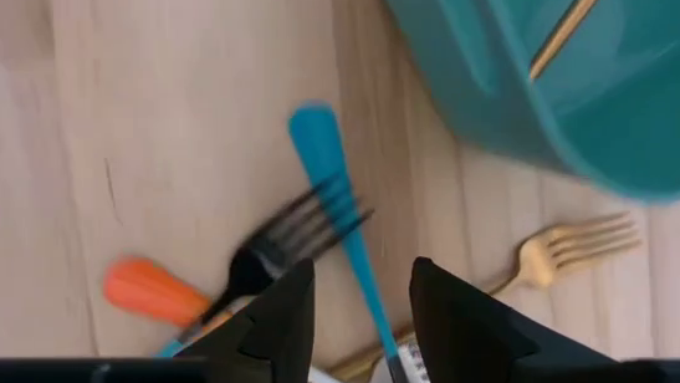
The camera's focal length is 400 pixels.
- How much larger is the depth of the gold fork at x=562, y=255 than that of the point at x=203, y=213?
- 0.025 meters.
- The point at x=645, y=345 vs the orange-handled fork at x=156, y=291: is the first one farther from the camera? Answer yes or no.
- Yes.
